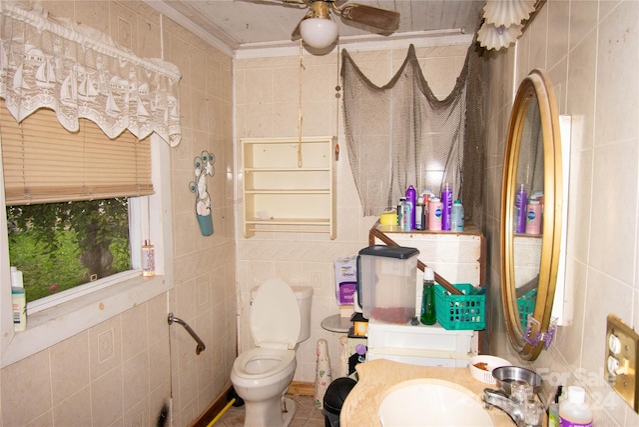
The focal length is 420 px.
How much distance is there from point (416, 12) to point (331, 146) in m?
0.90

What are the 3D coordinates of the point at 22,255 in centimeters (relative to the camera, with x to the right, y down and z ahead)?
(-109, 15, 153)

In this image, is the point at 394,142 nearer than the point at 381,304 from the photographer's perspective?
No

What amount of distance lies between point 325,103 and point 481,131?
1.09 meters

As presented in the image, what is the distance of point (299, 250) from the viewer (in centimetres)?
296

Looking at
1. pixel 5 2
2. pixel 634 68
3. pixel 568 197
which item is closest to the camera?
pixel 634 68

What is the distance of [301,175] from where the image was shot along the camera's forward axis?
2934mm

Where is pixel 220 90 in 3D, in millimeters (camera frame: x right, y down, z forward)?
(-664, -821, 2777)

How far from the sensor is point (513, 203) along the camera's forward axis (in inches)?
53.6

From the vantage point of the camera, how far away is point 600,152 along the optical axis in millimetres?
883

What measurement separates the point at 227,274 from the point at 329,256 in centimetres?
73

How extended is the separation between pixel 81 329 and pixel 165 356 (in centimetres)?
64

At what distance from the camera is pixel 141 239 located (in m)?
2.16

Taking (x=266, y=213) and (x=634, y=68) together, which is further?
(x=266, y=213)

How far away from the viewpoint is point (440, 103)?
7.82 feet

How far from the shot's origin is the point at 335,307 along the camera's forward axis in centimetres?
293

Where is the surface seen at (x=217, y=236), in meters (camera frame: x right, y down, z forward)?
(-0.67, 0.15, 2.74)

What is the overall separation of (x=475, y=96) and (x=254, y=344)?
88.3 inches

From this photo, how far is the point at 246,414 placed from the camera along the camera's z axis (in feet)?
8.22

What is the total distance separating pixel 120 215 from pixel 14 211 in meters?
0.58

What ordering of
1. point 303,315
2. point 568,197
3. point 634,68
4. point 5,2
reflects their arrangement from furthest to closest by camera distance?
point 303,315, point 5,2, point 568,197, point 634,68

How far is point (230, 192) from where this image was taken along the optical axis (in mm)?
2928

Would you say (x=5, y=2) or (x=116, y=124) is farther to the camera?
(x=116, y=124)
